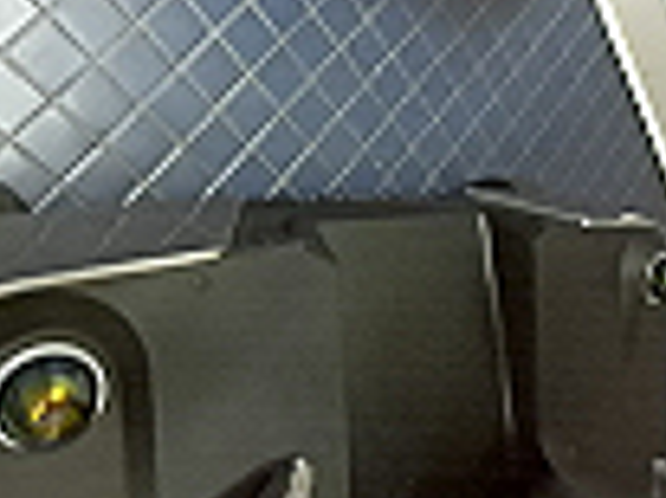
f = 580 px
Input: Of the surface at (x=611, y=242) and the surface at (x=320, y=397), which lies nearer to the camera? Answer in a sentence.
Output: Between the surface at (x=611, y=242) and the surface at (x=320, y=397), the one that comes first in depth is the surface at (x=320, y=397).
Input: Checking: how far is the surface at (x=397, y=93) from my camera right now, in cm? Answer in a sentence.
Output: The distance from the camera to the surface at (x=397, y=93) is 71.0cm.
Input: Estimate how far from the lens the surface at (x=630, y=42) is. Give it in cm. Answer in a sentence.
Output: From the viewpoint of this photo, the surface at (x=630, y=42) is 90.9cm away.
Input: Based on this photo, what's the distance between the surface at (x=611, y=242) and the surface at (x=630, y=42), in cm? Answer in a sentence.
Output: A straight line from the surface at (x=611, y=242) to the surface at (x=630, y=42) would be 55.0cm long.
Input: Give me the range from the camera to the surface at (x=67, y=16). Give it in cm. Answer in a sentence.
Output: The range from the camera to the surface at (x=67, y=16) is 52.1cm.
